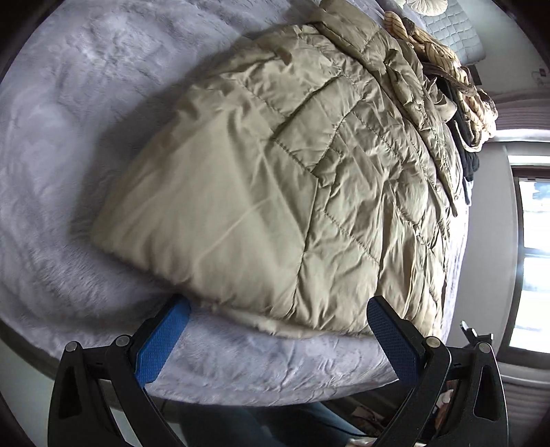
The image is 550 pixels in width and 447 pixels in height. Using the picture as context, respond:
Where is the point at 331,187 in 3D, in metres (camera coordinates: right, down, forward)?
(0.041, -0.033, 0.149)

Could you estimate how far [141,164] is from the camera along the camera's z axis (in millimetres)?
83

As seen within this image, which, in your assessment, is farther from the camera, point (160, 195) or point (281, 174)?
point (281, 174)

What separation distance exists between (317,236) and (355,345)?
0.120 metres

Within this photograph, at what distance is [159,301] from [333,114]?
0.646 feet

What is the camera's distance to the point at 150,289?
0.098m

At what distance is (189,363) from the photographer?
103mm

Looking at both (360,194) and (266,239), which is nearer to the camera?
(266,239)

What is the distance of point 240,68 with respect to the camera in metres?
0.118

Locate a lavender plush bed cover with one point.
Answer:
[69, 138]

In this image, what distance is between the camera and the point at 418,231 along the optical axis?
245 mm

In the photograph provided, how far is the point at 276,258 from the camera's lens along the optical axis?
4.51 inches

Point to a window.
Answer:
[533,264]

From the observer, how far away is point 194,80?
0.120 m

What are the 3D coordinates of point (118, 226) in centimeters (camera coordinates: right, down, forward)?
(-6.8, -0.3, 7.3)

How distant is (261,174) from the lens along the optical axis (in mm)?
117

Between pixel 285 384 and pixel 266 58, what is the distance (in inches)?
10.39

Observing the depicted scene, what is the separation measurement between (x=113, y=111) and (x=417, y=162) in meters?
0.321

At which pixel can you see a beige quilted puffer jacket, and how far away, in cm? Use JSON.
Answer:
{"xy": [275, 178], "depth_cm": 12.4}

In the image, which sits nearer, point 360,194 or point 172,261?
point 172,261
